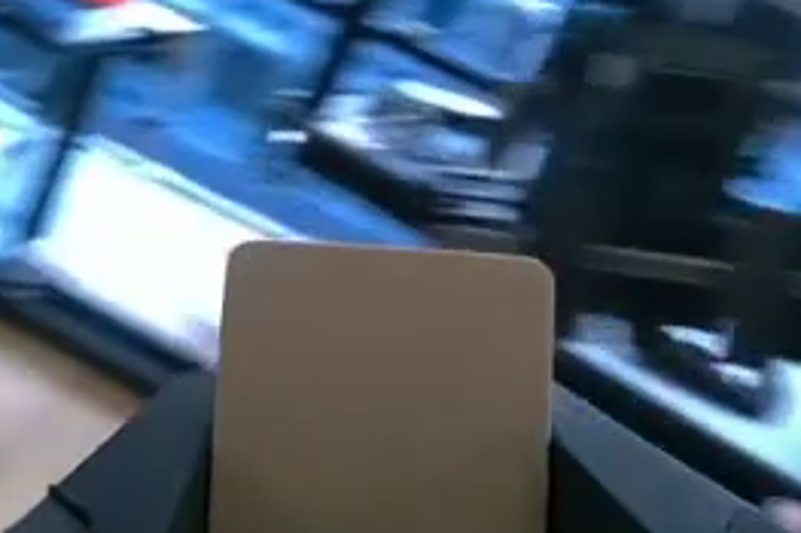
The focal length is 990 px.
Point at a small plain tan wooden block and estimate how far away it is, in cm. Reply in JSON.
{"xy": [388, 342], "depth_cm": 8.8}
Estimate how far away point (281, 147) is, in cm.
129.4
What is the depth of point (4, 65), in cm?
331.1
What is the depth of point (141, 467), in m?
0.080
